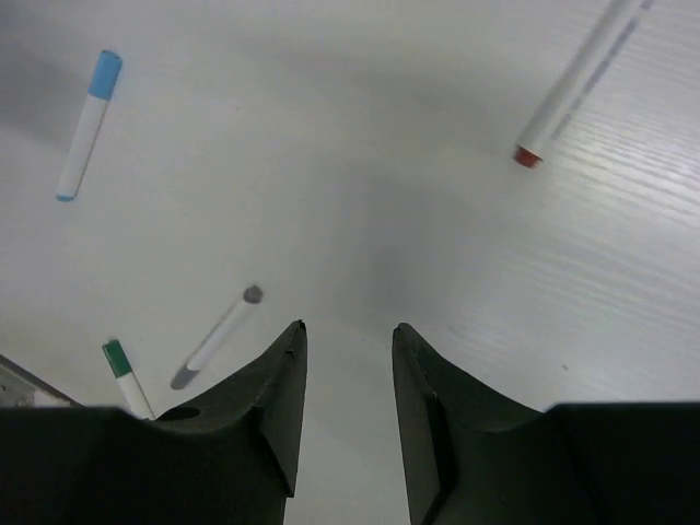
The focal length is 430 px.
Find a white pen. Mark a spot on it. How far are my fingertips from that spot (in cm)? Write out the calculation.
Where the fingertips would meet: at (349, 330), depth ≈ 14.9 cm
White pen: at (616, 26), depth ≈ 18.6 cm
Ahead = object depth − fingertip depth = 18.6 − 14.9 = 3.7 cm
Right of the fingertips ≈ 11.6 cm
Down from the fingertips ≈ -12.7 cm
Distance = √(ahead² + right² + down²) = √(3.7² + 11.6² + (-12.7)²) = 17.6 cm
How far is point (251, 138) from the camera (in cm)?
26.6
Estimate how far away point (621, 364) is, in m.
0.225
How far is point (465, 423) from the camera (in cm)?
6.2
